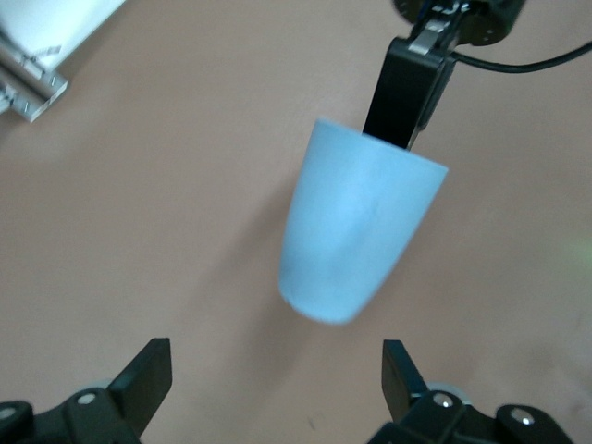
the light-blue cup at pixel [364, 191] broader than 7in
nope
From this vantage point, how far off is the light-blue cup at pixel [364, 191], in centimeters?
The light-blue cup at pixel [364, 191] sits about 22.3cm away.
